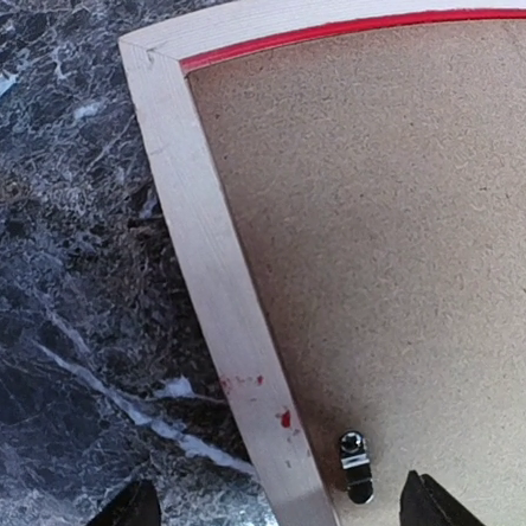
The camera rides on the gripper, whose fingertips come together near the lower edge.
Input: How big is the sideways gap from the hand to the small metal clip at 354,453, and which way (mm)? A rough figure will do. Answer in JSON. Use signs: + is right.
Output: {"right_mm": 21}
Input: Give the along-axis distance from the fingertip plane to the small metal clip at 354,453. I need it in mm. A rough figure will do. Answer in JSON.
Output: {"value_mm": 16}
